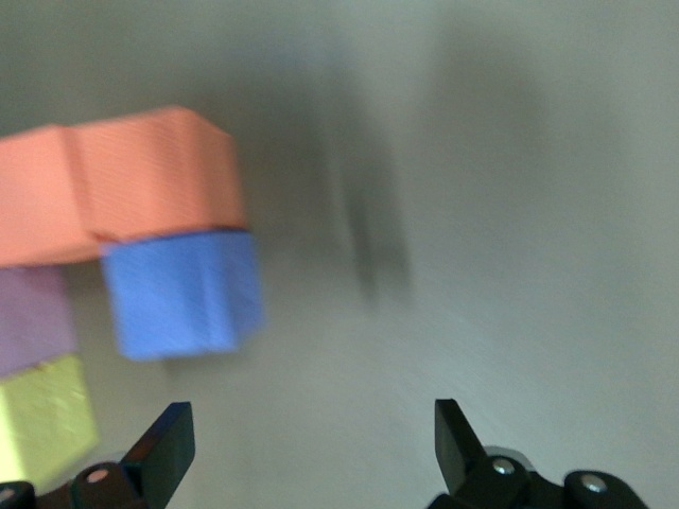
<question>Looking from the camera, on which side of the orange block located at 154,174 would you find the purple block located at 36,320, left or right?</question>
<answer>Left.</answer>
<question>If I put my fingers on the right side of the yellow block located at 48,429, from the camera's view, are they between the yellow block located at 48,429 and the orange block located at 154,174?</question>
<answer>Yes.</answer>
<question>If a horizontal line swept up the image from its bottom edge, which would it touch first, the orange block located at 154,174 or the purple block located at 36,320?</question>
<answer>The purple block.</answer>
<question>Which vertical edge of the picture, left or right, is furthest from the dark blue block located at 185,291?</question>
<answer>Right.</answer>
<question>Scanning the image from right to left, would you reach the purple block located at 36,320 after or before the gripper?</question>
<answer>After.</answer>
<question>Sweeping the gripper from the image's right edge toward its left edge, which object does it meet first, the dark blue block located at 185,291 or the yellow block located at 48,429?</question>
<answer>The dark blue block.</answer>
